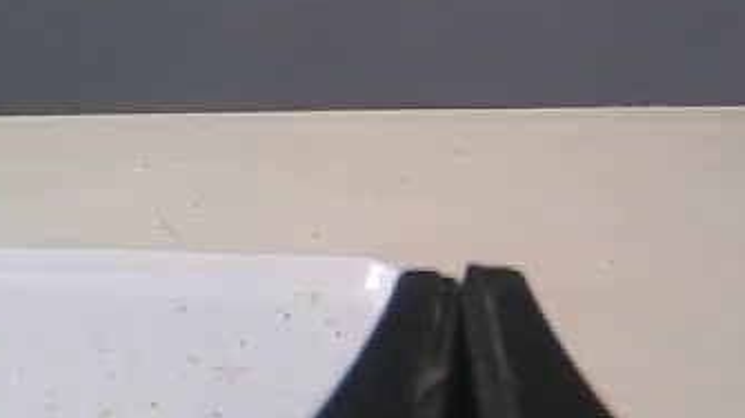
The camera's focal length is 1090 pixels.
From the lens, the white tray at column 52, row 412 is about 44 cm away.
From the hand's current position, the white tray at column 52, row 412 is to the left.
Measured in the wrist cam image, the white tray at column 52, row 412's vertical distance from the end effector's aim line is 21 cm down.
